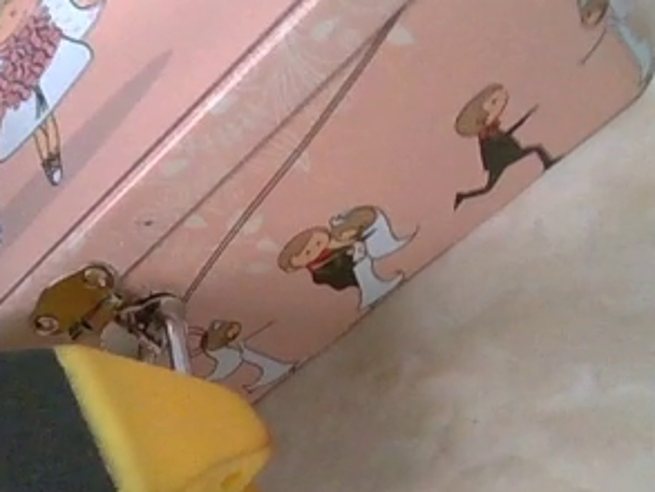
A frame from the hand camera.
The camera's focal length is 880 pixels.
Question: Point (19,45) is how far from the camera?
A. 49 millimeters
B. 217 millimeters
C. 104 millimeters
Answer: B

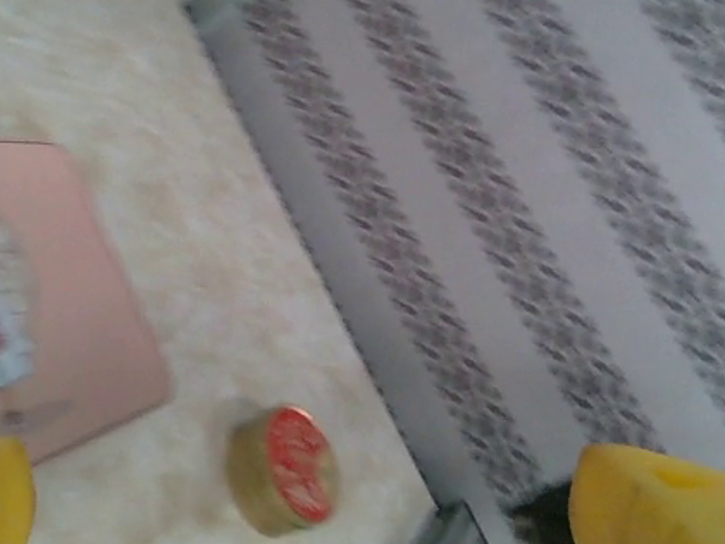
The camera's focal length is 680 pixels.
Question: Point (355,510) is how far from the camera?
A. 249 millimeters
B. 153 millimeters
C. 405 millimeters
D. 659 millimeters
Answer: D

